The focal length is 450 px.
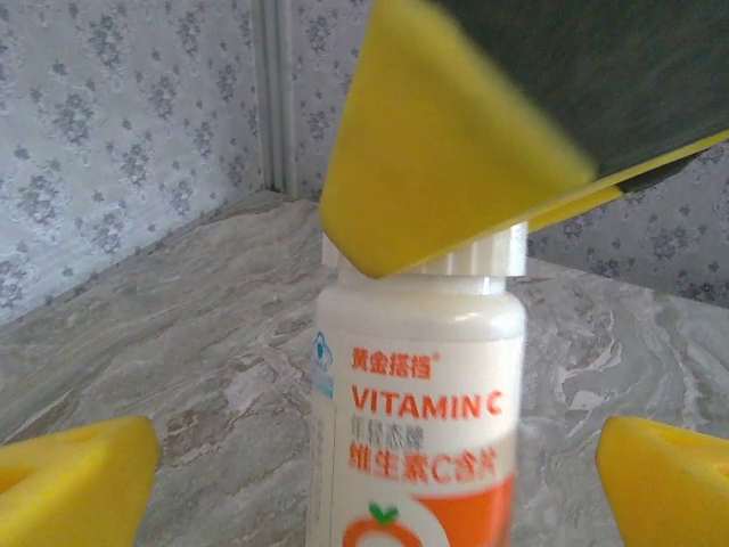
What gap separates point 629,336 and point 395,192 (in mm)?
488

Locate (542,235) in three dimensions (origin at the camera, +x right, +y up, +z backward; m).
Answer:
(0.249, 0.056, -0.643)

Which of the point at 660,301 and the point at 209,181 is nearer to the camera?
the point at 660,301

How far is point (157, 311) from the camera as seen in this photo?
17.86 inches

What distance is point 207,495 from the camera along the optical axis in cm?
29.9

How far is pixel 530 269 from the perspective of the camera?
56.4 centimetres

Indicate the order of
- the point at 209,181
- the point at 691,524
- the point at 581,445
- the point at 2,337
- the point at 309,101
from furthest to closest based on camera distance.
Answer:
the point at 309,101, the point at 209,181, the point at 2,337, the point at 581,445, the point at 691,524

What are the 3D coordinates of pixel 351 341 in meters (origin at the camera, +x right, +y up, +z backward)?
(-0.003, -0.012, -0.079)

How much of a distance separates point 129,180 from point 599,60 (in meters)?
0.569

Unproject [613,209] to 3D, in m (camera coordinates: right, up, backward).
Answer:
(0.321, 0.086, -0.586)

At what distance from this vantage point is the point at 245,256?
0.549 m

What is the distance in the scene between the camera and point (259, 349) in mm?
417

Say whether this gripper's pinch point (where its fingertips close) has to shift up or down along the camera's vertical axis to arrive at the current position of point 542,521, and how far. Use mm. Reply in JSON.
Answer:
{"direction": "down", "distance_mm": 131}

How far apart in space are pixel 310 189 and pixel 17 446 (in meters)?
0.720

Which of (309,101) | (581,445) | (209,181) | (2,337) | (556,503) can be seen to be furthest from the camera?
(309,101)

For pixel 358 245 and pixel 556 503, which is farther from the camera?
pixel 556 503

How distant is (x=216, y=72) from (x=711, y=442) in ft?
2.167

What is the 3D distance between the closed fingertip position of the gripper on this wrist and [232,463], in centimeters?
26.7

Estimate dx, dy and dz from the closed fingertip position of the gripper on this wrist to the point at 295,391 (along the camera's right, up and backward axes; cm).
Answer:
(-6.4, -6.4, -28.6)

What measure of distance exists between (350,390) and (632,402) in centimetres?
39.8

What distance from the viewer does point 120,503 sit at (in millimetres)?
82

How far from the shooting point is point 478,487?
78mm

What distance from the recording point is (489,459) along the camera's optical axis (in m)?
0.079

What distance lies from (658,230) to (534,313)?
0.775ft

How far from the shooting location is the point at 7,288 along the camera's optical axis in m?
0.425

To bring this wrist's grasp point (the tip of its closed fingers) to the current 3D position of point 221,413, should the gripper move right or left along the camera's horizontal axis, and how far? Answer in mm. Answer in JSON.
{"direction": "left", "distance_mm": 120}
